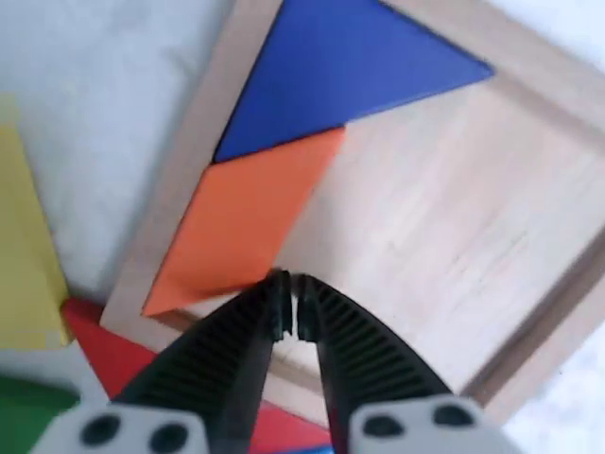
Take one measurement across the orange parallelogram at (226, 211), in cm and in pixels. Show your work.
Physical span ≈ 2.6 cm
Edge pixels: (194, 193), (282, 243)
Span in the image = sqrt((282 - 194)^2 + (243 - 193)^2) = 101 px
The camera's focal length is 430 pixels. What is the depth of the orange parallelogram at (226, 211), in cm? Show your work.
Distance from the camera = focal length * physical span / span in the image = 430 * 2.6 / 101 = 11.1 cm
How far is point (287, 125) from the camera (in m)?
0.103
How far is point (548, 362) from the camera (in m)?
0.127
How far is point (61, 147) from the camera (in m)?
0.107
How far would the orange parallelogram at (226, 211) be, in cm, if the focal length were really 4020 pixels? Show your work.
Distance from the camera = focal length * physical span / span in the image = 4020 * 2.6 / 101 = 103.5 cm
